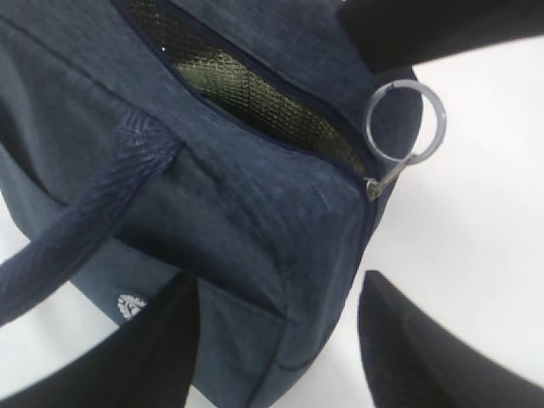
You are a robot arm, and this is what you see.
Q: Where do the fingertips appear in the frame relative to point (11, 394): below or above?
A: Above
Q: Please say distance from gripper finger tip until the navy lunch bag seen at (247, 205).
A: Approx. 0.030 meters
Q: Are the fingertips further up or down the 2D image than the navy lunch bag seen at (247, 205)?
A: Down
